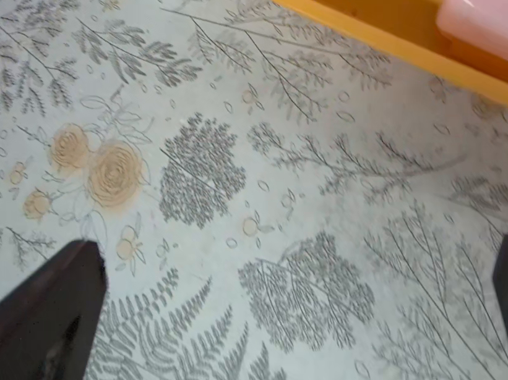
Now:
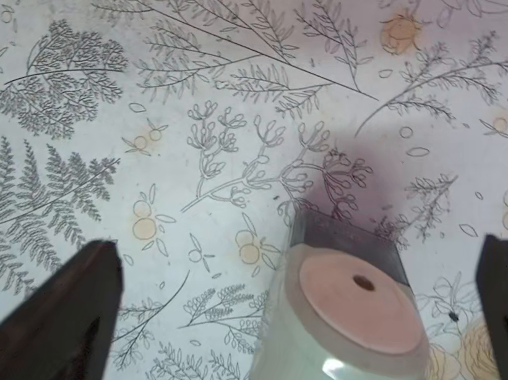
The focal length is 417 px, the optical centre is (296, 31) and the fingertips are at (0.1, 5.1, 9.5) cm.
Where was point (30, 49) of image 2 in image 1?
[291, 242]
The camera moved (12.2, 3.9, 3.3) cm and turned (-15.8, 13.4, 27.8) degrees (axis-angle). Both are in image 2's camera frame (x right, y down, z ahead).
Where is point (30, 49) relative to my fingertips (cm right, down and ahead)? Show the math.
Same point in image 1: (291, 242)
Lens distortion: small
With the camera's turn undone = (291, 242) rotated by (15.8, -13.4, -27.8) degrees = (265, 119)
Shift in x = 265 − 30 = 235 px
Pixels from centre = 265 − 296 = -31 px
Depth = (focal length × move right − pixels from centre × move ahead) / shift = (417 × 12.2 − (-31) × 3.3) / 235 = (5087.4 − (-102.3)) / 235 = 5189.7 / 235 = 22.1 cm
Right of the camera = (x − centre x) × depth / focal length = (30 − 296) × 22.1 / 417 = -14.1 cm
Down from the camera = (y − centre y) × depth / focal length = (49 − 31) × 22.1 / 417 = 1.0 cm
Offset = (right, down, depth) − fingertips = (-14.1, 1.0, 22.1) − (0.1, 5.1, 9.5) = (-14.2, -4.1, 12.6) cm
Is that point where the fingertips would close? no
